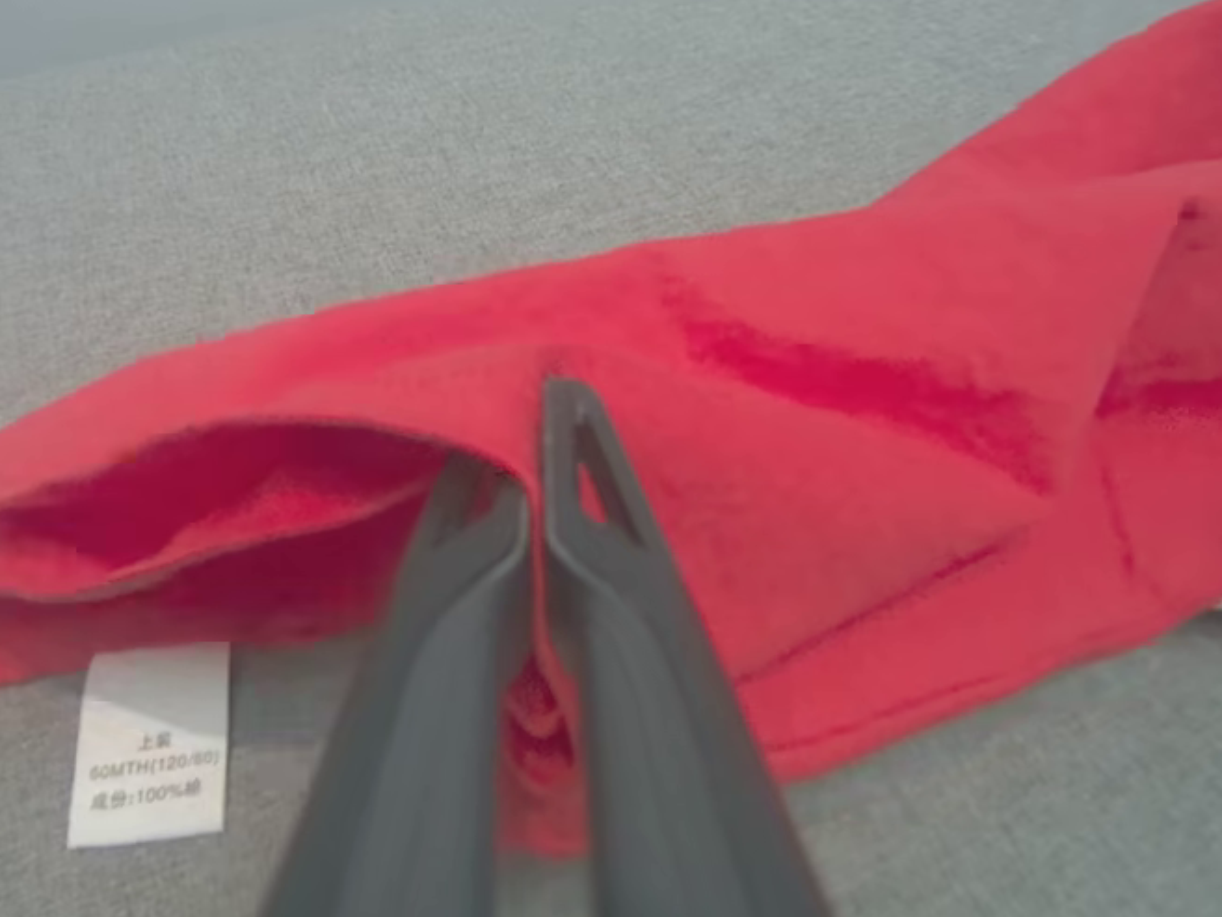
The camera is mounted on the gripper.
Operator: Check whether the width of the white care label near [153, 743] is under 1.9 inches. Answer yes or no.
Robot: yes
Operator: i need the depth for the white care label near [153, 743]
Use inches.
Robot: 6.2
